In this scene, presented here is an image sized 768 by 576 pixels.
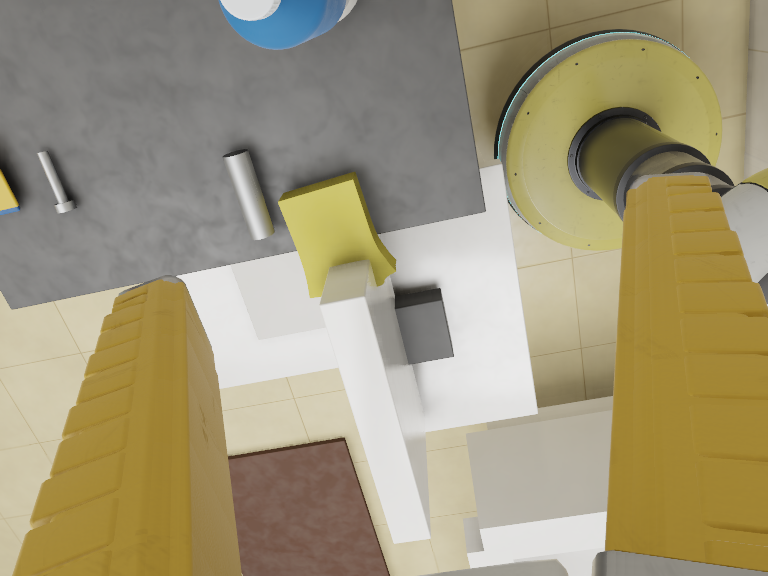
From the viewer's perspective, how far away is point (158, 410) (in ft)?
0.345

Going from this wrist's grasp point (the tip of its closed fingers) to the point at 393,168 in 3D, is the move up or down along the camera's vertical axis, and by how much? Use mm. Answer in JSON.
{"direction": "up", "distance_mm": 133}

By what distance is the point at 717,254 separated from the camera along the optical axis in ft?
0.354

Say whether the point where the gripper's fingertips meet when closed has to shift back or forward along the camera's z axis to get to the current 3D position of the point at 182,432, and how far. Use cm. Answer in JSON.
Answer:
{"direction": "back", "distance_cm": 6.8}

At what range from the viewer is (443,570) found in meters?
2.209

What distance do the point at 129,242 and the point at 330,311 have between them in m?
0.294

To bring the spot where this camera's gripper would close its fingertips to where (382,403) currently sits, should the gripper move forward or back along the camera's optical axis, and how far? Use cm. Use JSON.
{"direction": "forward", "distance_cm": 49.8}

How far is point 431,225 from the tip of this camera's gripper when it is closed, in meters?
0.675

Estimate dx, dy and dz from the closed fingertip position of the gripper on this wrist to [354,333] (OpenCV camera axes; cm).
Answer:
(-3.7, 5.3, 45.8)

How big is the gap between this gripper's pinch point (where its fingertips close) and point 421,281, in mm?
708

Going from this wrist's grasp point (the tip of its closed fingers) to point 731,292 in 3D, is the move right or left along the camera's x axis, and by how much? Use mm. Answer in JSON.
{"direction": "right", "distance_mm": 50}

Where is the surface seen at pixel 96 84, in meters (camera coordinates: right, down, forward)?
(-0.316, -0.223, 0.646)

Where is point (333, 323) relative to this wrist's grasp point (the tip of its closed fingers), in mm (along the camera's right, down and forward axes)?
(-59, 42, 454)

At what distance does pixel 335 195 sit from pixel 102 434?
573mm

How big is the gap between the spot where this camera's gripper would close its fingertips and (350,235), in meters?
0.515

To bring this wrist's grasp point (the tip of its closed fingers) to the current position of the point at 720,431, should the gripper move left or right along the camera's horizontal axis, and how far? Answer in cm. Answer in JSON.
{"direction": "right", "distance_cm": 3.4}

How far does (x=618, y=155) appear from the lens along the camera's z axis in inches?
41.14

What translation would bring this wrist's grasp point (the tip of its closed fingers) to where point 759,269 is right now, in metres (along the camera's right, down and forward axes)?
(0.335, -0.012, 0.366)

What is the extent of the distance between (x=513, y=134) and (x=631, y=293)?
119.7 cm

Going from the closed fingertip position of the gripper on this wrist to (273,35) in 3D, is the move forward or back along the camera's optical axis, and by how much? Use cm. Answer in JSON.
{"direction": "forward", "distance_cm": 20.3}
